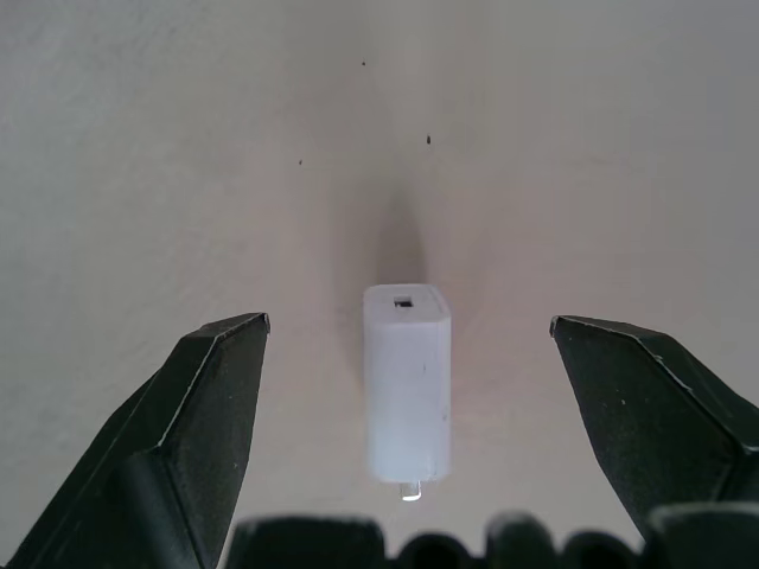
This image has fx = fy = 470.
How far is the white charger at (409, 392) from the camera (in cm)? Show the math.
Physical span ≈ 2.3 cm
Edge pixels: (365, 392), (450, 392)
Span in pixels = 450 − 365 = 85 px
Distance from the camera = focal length × physical span ÷ span in pixels = 470 × 2.3 ÷ 85 = 12.7 cm
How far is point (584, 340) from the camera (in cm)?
9.3
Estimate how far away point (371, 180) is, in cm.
13.9
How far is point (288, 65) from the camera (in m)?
0.132
